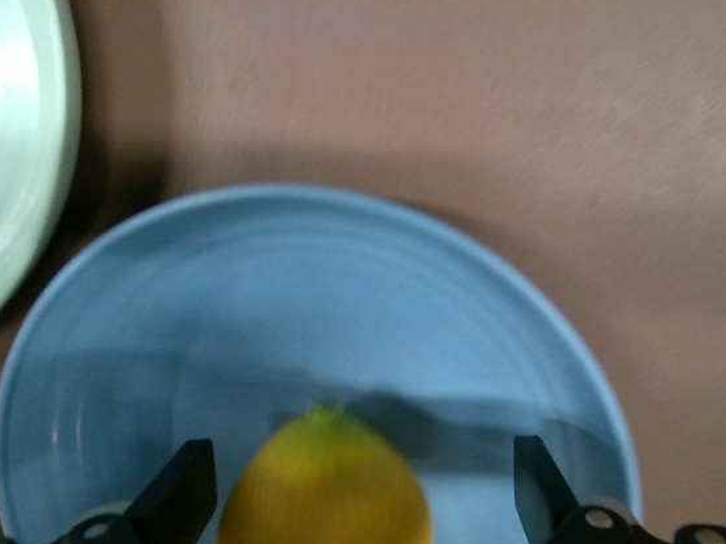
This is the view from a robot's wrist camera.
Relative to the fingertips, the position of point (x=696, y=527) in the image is lower.
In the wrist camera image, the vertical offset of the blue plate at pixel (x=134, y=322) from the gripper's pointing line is 4 cm up.
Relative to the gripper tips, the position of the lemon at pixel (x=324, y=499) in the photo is lower.
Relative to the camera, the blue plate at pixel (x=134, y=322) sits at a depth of 16 cm.
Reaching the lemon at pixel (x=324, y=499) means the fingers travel 1 cm left, 0 cm down and 3 cm back.
